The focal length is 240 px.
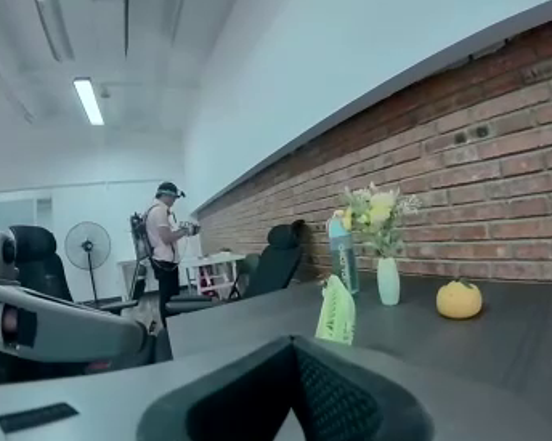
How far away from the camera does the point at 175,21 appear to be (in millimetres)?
2023

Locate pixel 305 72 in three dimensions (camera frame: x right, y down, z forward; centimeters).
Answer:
(13.4, -71.8, 107.0)

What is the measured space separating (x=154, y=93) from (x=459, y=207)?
13.098 ft

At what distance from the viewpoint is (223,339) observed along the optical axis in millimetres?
541

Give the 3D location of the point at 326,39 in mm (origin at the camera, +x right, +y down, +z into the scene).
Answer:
(209, -800, 911)

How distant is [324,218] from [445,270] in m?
0.666

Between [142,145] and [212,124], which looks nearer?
[212,124]

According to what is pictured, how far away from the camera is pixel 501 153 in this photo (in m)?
0.514

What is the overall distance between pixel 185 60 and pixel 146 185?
7.703 ft

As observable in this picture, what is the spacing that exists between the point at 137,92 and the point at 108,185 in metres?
1.733

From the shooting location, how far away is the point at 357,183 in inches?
40.98

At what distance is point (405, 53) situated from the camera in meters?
0.612

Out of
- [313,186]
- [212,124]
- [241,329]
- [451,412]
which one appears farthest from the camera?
[212,124]

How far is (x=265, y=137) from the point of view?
1493 mm

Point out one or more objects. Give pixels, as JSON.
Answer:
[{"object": "fan", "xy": [336, 311]}]

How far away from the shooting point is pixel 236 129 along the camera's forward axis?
76.42 inches

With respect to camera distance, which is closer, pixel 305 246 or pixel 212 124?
pixel 305 246

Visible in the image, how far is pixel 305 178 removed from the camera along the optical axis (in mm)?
1385
